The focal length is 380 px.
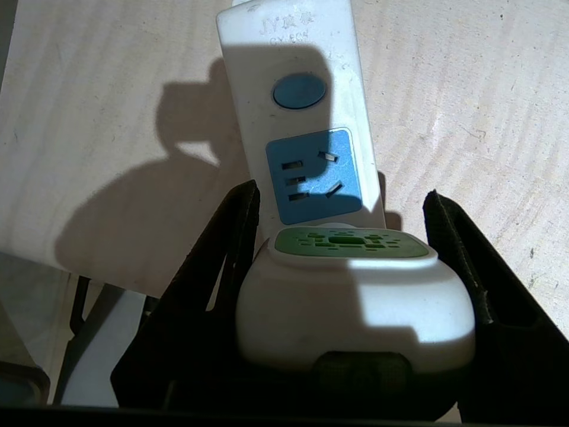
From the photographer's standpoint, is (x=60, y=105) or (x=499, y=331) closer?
(x=499, y=331)

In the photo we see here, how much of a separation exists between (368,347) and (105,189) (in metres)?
0.137

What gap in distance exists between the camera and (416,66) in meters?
0.151

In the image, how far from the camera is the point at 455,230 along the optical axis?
102 millimetres

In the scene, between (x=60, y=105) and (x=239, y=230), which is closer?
(x=239, y=230)

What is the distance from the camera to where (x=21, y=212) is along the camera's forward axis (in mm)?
166

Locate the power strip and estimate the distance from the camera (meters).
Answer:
(307,119), 0.135 meters

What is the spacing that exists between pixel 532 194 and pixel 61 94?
20.4cm

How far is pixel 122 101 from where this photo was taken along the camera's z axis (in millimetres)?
154

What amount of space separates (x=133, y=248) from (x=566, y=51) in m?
0.203

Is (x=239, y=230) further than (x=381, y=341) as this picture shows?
Yes

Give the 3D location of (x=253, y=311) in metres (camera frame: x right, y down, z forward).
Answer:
(-0.006, 0.018, 0.072)

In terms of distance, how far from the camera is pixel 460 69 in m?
0.151

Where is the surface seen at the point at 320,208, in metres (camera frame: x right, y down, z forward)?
(0.013, -0.002, 0.136)

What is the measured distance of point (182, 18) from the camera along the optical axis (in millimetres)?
145

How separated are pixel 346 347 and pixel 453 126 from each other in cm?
12.6

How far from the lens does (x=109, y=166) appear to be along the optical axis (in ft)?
0.530

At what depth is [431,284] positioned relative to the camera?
72 millimetres
